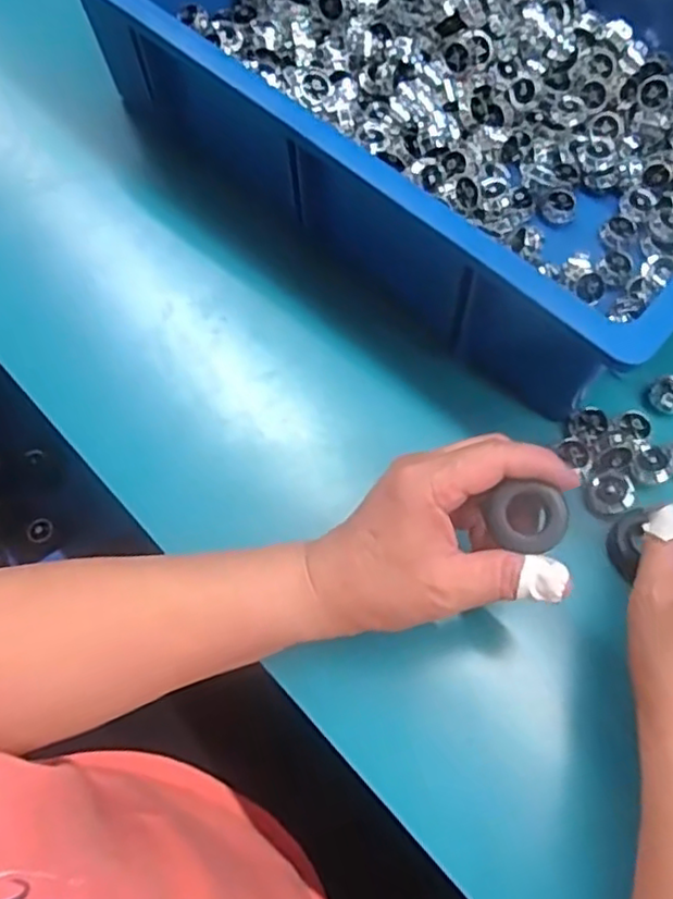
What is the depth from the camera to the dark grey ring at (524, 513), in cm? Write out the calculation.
Edge pixels: (481, 515), (569, 515)
Physical size across the view ≈ 4.1 cm
Size in pixels = 569 - 481 = 88 px
Focal length ≈ 710 px
Depth = focal length · physical size / size in pixels = 710 · 4.1 / 88 = 33.1 cm
